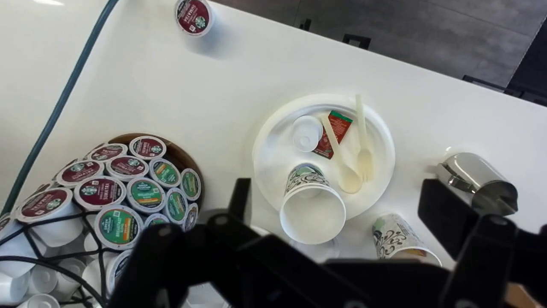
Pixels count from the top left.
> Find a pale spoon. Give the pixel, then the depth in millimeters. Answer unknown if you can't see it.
[349, 178], 514 millimeters
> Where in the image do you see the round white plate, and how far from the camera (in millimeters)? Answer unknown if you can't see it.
[273, 170], 518 millimeters
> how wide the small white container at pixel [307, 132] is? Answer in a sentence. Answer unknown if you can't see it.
The width of the small white container at pixel [307, 132] is 46 millimeters.
